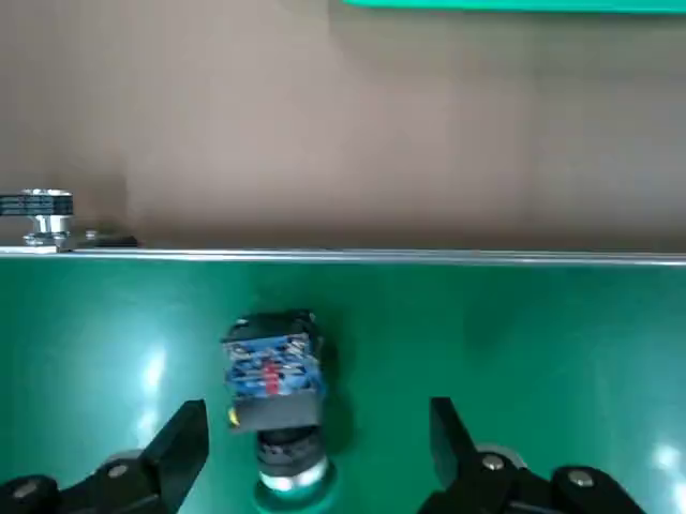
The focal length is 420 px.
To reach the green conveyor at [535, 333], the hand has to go right.
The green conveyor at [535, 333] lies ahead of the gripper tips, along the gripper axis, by 3.4cm.
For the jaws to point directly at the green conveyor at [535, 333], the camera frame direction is up.
